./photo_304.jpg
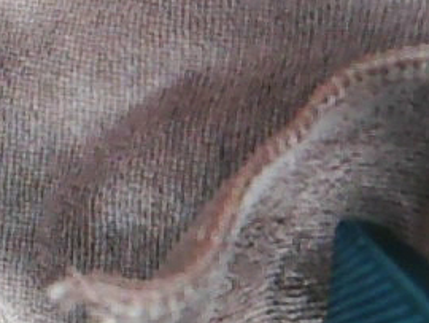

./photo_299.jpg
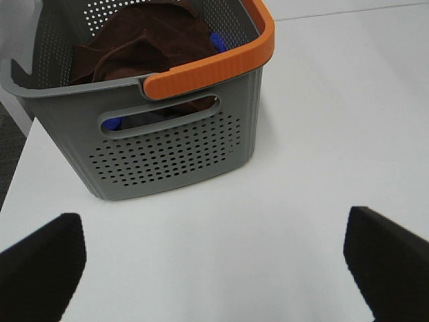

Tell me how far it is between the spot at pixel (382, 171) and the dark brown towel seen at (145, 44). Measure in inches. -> Around 14.3 inches.
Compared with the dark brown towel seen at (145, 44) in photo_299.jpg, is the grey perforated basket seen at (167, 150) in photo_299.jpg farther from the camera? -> No
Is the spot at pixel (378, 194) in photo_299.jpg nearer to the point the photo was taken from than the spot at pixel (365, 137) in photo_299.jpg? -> Yes
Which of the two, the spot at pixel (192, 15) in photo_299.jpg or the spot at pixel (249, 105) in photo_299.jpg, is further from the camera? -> That's the spot at pixel (192, 15) in photo_299.jpg.
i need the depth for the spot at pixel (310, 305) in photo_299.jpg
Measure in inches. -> Its depth is about 13.2 inches.
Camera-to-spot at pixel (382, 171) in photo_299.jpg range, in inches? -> 17.1 inches from the camera.
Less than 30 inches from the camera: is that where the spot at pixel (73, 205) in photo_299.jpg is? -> Yes
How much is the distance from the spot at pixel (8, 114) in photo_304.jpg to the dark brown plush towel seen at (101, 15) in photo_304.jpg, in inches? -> Roughly 1.1 inches.
